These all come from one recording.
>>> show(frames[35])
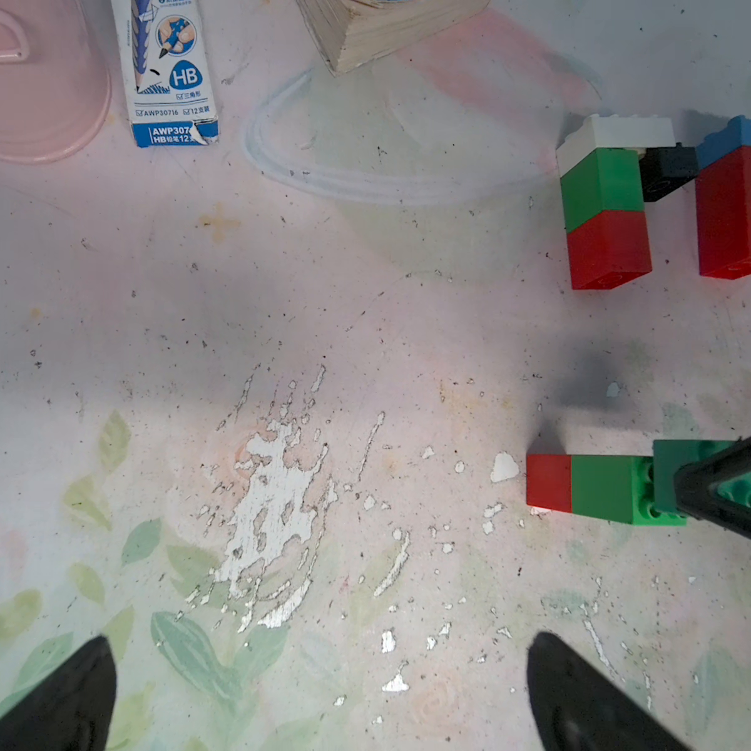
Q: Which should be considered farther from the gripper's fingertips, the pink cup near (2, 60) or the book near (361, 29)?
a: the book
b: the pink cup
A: a
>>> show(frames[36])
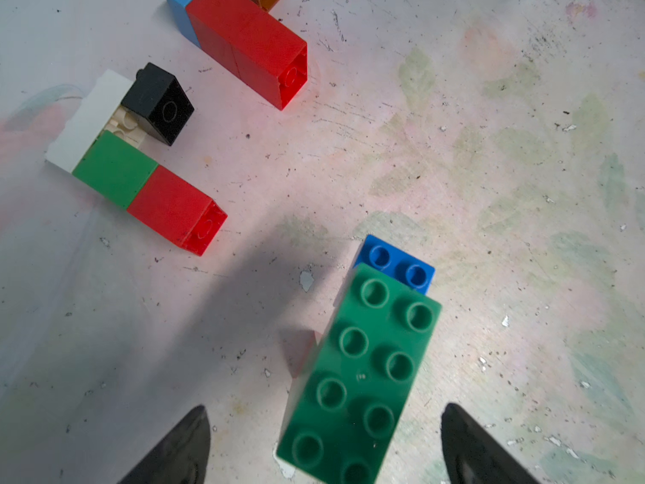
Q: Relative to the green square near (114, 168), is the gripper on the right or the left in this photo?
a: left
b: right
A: b
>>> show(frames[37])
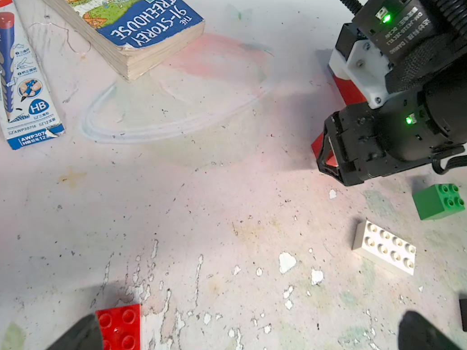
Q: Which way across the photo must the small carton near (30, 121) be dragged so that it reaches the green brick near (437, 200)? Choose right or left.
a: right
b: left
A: a
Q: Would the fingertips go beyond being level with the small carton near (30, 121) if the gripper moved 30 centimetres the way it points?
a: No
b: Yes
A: b
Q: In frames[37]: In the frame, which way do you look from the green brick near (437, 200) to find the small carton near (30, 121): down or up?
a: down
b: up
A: b
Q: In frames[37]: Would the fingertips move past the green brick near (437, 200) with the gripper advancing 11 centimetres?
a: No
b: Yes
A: a
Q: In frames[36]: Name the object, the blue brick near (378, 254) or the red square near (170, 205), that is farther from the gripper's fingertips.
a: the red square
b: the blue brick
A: a
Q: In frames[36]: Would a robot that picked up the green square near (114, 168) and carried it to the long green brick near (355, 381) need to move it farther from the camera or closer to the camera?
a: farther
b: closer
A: b
